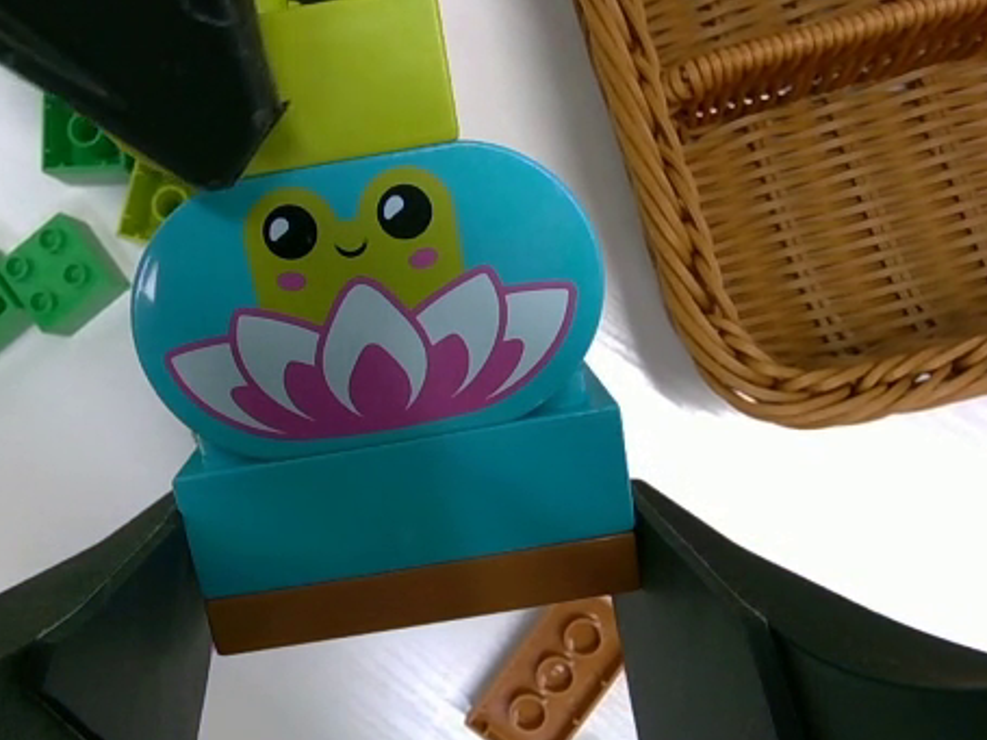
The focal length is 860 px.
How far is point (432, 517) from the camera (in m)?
0.12
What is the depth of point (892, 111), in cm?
28.2
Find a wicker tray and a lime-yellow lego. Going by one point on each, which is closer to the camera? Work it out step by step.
Wicker tray: pixel (862, 111), depth ≈ 28.3 cm
Lime-yellow lego: pixel (361, 72), depth ≈ 10.5 cm
Compare the depths: 10.5 < 28.3
Closer: lime-yellow lego
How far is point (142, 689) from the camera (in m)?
0.10
